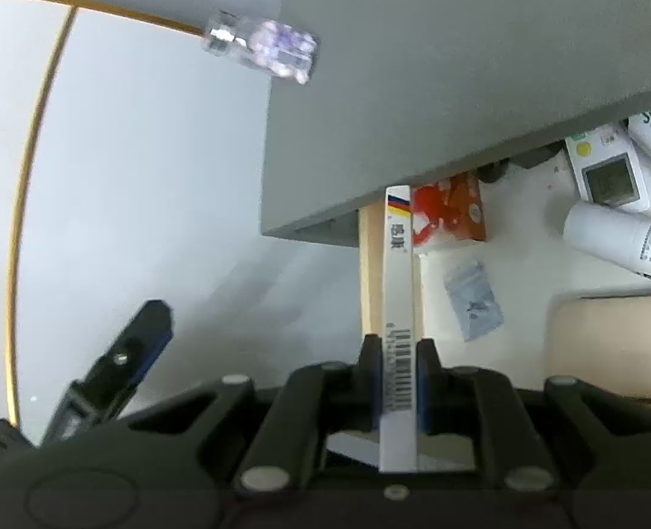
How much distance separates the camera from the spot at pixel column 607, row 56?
11.1 cm
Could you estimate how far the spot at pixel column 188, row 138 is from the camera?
49.6 cm
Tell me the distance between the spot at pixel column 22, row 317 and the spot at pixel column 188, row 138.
27.7 cm
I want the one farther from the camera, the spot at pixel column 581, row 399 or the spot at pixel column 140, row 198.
the spot at pixel column 140, row 198
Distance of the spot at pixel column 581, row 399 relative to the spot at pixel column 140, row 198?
47.1 cm
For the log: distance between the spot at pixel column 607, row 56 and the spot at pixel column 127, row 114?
48.7 cm
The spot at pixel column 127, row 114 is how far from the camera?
46.1 cm
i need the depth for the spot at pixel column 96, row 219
43.0 cm
